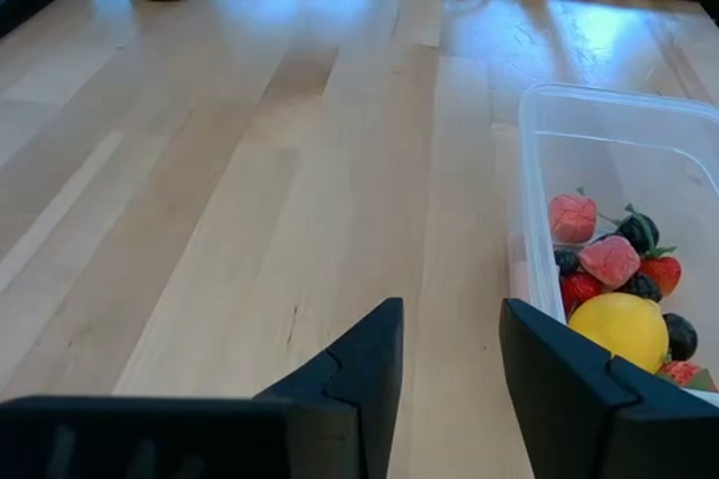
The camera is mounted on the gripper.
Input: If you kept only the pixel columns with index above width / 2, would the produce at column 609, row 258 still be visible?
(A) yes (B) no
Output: (A)
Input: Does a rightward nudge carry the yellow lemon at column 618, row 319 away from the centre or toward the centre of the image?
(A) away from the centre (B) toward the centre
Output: (A)
